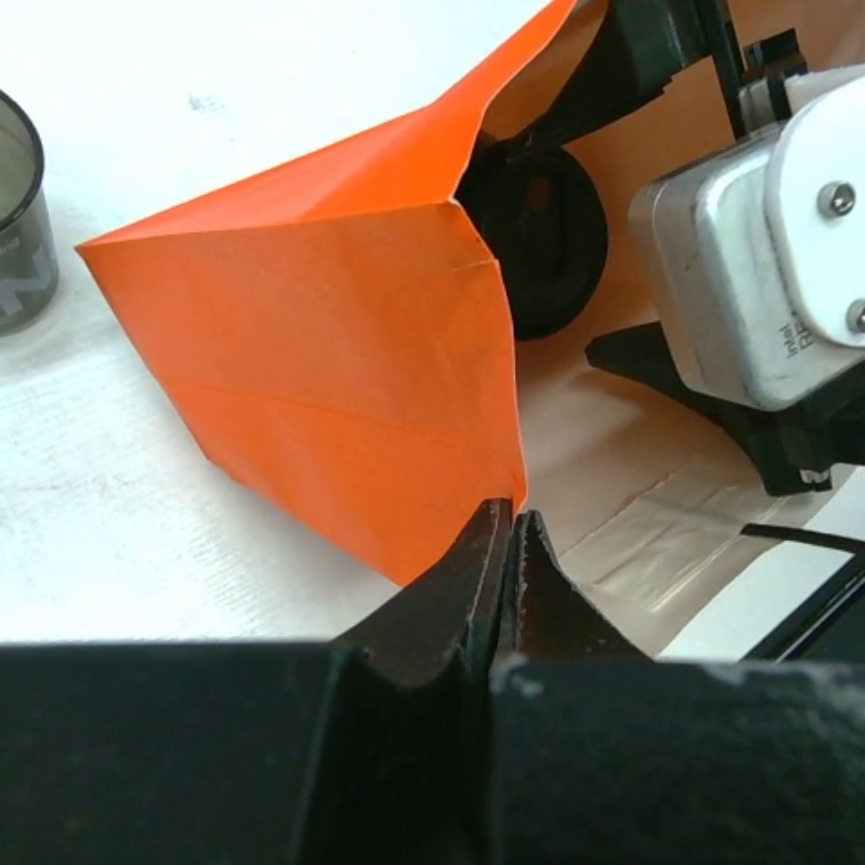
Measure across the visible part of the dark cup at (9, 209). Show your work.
Physical size ≈ 10.0 cm
Edge pixels: (9, 98), (9, 330)
Size in pixels = 330 - 98 = 232 px
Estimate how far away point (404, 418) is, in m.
0.16
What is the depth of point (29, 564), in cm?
30.3
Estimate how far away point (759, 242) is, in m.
0.11
